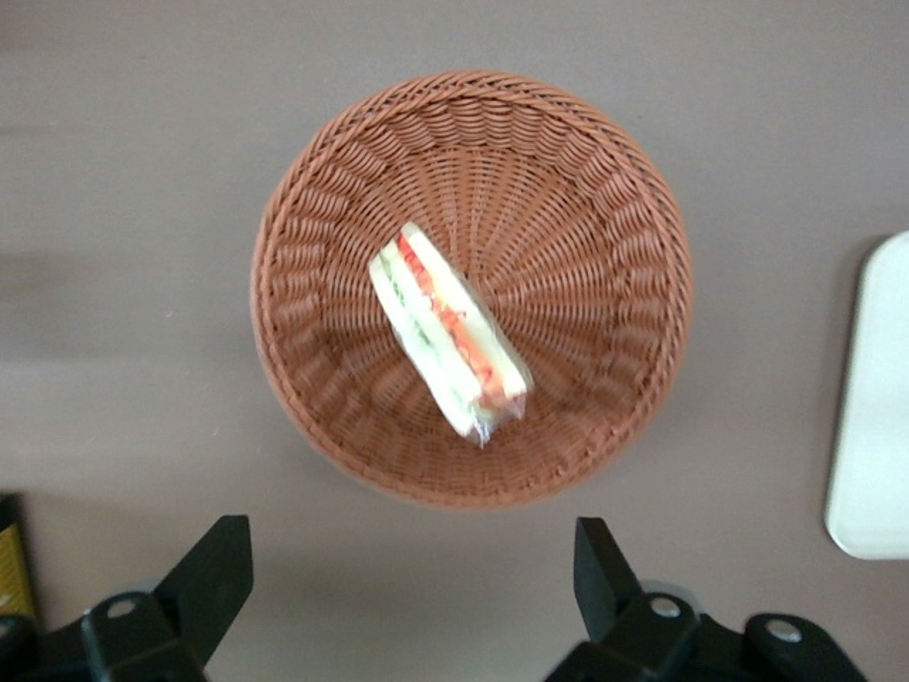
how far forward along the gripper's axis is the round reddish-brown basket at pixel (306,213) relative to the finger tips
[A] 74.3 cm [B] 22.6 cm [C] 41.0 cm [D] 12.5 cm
[B]
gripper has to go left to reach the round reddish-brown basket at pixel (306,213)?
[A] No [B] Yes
[B]
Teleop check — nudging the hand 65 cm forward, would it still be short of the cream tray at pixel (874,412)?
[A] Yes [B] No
[B]
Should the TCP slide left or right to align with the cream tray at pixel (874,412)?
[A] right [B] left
[A]
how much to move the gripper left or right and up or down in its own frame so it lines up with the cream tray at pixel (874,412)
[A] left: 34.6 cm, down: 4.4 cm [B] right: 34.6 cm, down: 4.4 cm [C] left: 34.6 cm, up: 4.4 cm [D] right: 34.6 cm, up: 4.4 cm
[B]
